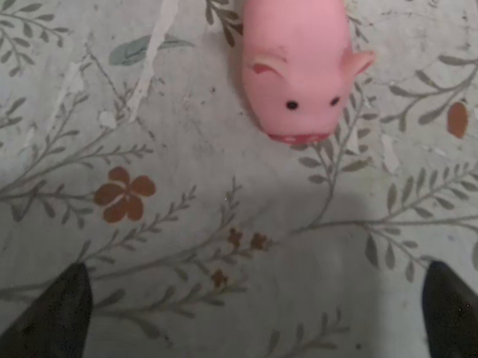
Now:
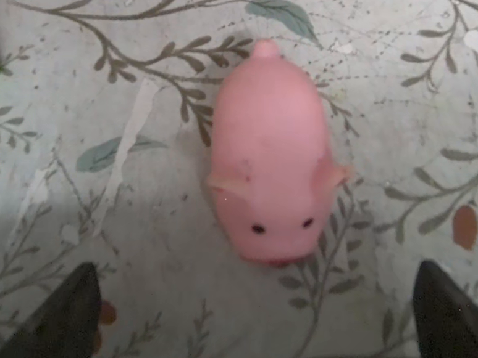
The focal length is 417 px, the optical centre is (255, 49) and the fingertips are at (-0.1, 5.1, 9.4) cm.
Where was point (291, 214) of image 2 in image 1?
[321, 92]
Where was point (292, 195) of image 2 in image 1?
[323, 76]
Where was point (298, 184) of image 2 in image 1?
[328, 67]
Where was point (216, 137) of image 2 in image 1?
[249, 29]
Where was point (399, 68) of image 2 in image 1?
out of view
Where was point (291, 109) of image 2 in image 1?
[320, 4]
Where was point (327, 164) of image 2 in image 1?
[352, 53]
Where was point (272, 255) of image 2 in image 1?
[301, 130]
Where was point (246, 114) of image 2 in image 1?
[279, 6]
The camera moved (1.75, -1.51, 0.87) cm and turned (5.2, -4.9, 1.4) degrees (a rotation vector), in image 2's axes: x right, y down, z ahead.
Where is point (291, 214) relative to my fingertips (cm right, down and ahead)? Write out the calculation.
Match in image 1: (321, 92)
Lens distortion: small, but non-square pixels can throw off triangulation
Depth by eye ≈ 9.1 cm
Right of the camera ≈ 0.8 cm
Down from the camera ≈ 3.4 cm
Offset = (right, down, depth) - fingertips = (0.8, 3.4, 9.1) - (-0.1, 5.1, 9.4) = (0.9, -1.7, -0.3) cm
Would closing now pinch that exact spot? maybe
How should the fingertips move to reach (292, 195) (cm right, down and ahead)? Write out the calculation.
Match in image 1: (323, 76)
Lens distortion: small, but non-square pixels can throw off triangulation
Depth by eye ≈ 9.2 cm
Right of the camera ≈ 0.8 cm
Down from the camera ≈ 3.0 cm
Offset = (right, down, depth) - fingertips = (0.8, 3.0, 9.2) - (-0.1, 5.1, 9.4) = (0.9, -2.1, -0.2) cm
Would closing now pinch that exact spot? no
